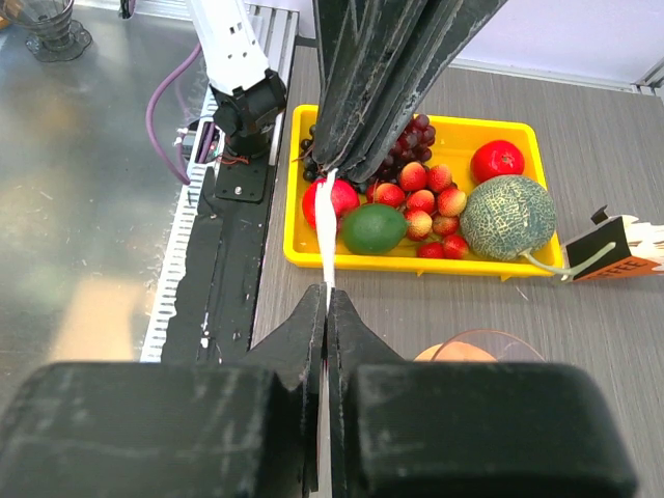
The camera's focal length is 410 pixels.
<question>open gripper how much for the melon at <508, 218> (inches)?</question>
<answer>The melon at <508, 218> measures 4.4 in across.</answer>
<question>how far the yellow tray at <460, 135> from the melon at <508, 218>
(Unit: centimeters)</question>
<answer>The yellow tray at <460, 135> and the melon at <508, 218> sit about 19.4 cm from each other.</answer>
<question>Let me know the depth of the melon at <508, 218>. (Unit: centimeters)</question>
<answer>The melon at <508, 218> has a depth from the camera of 49.8 cm.</answer>
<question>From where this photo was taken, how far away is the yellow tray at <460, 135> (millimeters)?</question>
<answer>Relative to the camera, the yellow tray at <460, 135> sits at a depth of 631 mm.</answer>
